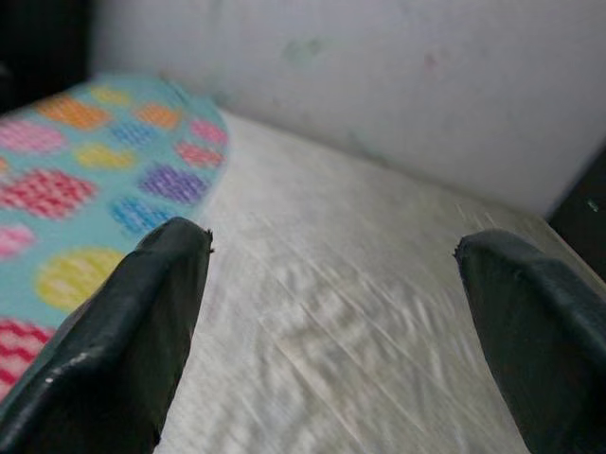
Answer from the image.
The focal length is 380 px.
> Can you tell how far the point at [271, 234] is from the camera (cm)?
Maybe 82.2 cm.
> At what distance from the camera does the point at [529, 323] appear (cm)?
7.1 cm, roughly.
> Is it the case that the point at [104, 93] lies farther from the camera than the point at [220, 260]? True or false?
True.
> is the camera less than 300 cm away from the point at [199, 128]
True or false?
True.
